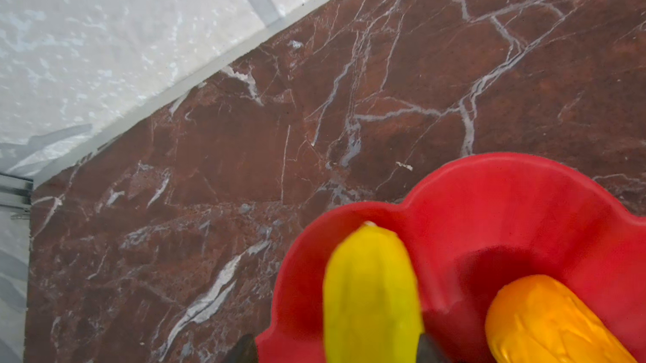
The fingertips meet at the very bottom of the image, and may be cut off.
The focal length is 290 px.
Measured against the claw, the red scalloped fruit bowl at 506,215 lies right.
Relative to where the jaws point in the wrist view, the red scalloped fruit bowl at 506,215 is 1.5 cm up.
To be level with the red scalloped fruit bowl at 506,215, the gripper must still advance 5.4 cm.
